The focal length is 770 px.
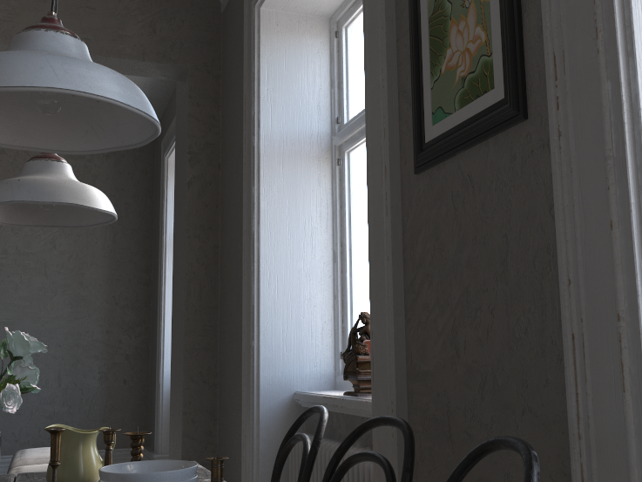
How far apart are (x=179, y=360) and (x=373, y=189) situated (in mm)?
2535

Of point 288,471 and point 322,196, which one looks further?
point 322,196

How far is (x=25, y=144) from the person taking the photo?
149 cm

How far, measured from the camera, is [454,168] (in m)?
1.88

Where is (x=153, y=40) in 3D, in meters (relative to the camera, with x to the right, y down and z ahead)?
(-0.98, -1.18, 4.55)

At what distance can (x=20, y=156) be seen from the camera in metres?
7.14

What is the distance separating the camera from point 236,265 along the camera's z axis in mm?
4087

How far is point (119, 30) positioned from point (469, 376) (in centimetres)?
346

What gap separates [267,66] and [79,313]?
163 inches

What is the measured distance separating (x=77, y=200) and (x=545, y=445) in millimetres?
1304

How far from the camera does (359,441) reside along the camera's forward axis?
2.97 metres

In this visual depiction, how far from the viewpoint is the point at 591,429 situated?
132 cm

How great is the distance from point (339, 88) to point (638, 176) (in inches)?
106

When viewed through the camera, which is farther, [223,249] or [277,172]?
[223,249]

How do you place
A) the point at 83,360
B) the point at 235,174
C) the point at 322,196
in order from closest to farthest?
the point at 322,196 → the point at 235,174 → the point at 83,360

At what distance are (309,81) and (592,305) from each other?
8.93 ft

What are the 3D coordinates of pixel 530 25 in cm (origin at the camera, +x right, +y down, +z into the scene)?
(44, -45, 159)

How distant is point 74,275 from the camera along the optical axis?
23.4 ft

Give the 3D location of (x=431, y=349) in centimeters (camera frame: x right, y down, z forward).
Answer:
(28, 28, 196)

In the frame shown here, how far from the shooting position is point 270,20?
12.5 ft

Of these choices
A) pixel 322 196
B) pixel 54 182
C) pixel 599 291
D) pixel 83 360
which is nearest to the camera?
pixel 599 291

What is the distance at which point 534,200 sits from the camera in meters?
1.56
